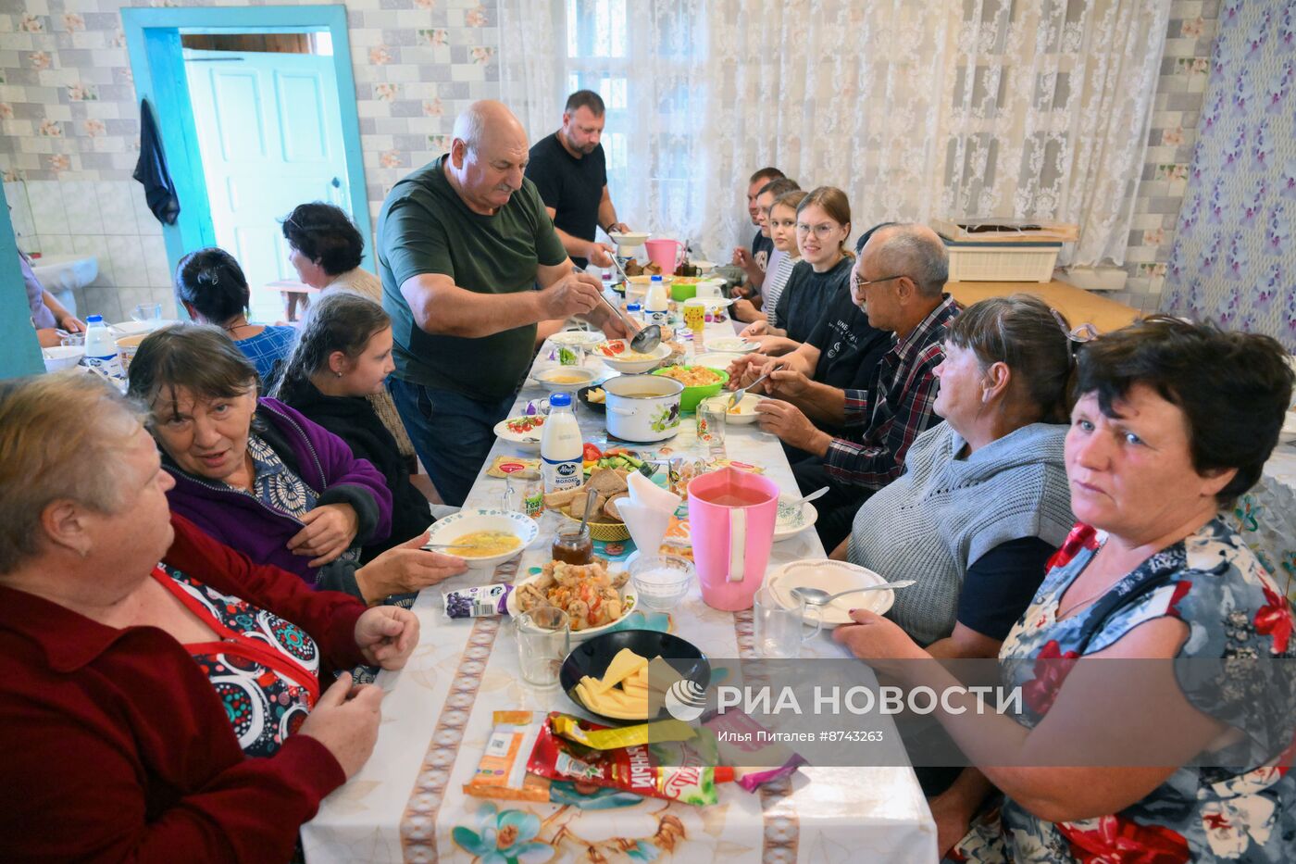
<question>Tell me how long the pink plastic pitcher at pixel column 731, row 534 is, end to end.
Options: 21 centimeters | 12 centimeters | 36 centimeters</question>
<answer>21 centimeters</answer>
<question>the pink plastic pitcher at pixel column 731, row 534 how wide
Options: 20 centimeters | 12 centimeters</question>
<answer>12 centimeters</answer>
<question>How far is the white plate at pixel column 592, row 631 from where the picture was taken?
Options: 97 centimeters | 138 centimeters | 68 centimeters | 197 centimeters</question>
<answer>138 centimeters</answer>
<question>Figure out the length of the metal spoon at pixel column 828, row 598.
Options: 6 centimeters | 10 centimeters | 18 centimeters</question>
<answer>18 centimeters</answer>
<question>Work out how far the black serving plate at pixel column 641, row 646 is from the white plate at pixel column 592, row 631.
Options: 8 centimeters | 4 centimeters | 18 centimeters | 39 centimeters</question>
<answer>8 centimeters</answer>
